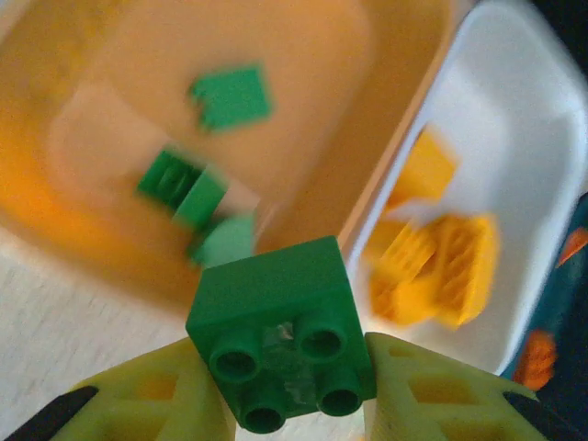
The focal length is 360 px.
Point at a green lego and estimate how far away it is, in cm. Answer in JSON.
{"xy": [274, 330], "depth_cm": 7.1}
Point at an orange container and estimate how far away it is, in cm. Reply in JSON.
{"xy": [352, 66], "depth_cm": 24.9}
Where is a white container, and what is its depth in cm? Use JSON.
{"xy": [505, 101], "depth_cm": 29.5}
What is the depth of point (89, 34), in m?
0.173
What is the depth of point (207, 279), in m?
0.082
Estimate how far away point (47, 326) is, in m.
0.189
